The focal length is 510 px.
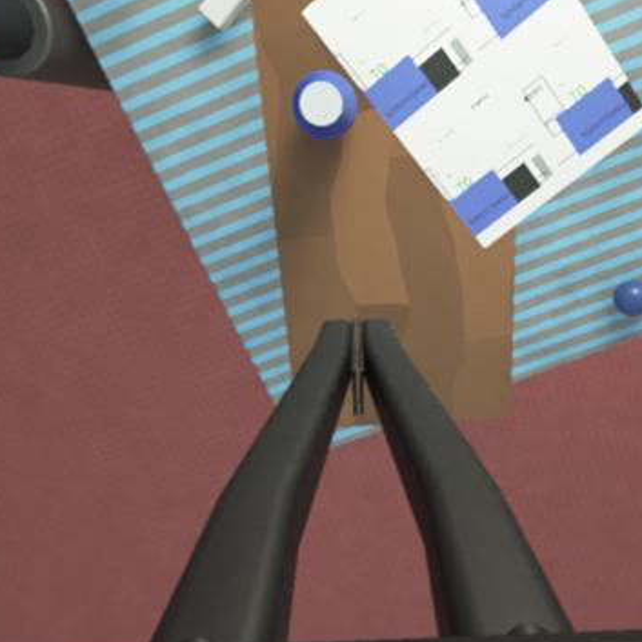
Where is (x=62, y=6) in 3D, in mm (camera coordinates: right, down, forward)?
(-249, -307, 491)

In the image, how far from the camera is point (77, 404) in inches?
60.49

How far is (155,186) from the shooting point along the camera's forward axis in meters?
1.287

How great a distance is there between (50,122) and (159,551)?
1.285 meters

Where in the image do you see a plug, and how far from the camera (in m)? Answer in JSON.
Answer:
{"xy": [226, 0], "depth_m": 0.441}

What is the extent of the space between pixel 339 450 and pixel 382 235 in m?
1.109

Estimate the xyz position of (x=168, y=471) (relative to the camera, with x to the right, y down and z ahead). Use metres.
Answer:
(-0.441, 0.433, 1.604)

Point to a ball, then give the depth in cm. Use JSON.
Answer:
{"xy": [633, 299], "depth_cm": 50.3}

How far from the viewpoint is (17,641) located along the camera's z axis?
6.190 feet

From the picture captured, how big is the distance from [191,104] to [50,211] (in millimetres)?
999

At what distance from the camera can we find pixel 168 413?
153.0cm

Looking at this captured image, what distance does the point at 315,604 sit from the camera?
1765 mm

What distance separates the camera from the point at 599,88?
46.1 cm

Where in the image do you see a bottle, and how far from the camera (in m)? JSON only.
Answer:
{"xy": [324, 104], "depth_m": 0.355}

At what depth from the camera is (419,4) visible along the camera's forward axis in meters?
0.447

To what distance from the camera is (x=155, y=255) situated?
4.444ft
